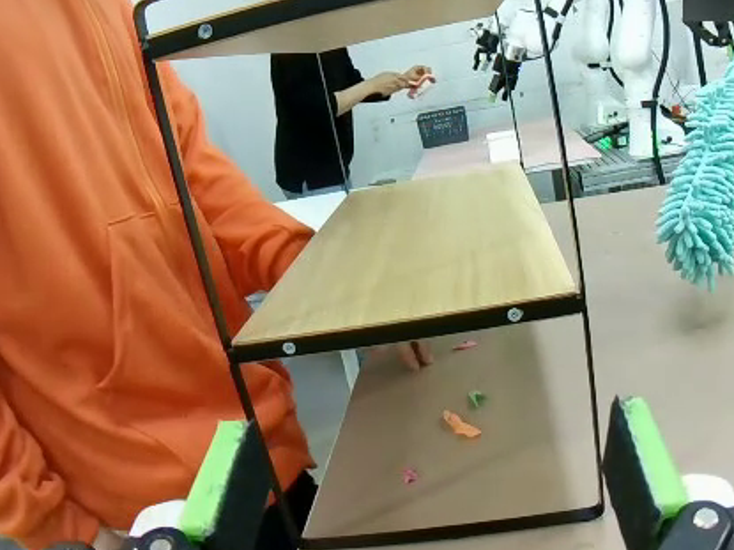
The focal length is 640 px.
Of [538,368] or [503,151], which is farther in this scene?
[503,151]

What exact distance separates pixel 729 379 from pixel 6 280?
57.1cm

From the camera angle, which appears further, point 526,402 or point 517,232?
point 526,402

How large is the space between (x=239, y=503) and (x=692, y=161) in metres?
0.62

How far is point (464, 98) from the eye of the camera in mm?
3487

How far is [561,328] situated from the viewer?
642 mm

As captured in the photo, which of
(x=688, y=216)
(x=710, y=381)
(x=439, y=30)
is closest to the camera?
(x=710, y=381)

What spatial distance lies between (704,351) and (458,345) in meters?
0.25

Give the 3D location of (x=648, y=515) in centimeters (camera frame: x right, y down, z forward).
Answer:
(4.9, 4.3, 9.9)

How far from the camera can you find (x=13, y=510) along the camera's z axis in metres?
0.40

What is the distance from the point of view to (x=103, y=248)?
1.455 feet

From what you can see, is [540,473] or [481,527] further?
[540,473]

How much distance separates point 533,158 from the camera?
1998mm

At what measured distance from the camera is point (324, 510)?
45.2cm

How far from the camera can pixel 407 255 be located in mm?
449

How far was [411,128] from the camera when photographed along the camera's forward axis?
3.56 meters

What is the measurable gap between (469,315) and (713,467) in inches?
8.71

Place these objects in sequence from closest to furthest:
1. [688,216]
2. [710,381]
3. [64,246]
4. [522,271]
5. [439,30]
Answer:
[522,271] → [64,246] → [710,381] → [688,216] → [439,30]

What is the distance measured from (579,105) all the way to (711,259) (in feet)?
8.80

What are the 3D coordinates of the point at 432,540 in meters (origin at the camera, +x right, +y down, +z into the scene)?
(0.042, 0.176, 0.399)

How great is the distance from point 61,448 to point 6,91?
0.27 metres

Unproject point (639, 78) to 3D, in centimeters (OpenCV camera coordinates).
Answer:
(85.1, -60.5, 180.8)

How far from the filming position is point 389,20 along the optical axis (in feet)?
1.19
